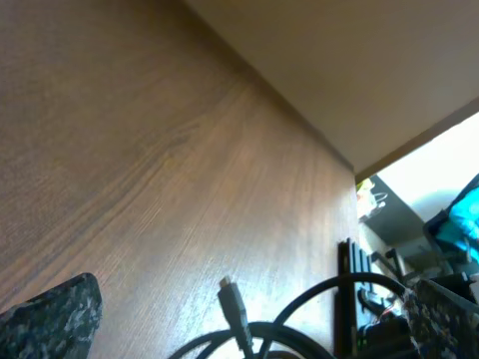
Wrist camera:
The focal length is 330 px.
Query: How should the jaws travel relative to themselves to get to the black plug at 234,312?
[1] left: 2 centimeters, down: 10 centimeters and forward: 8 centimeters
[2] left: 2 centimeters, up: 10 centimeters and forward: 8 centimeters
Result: 1
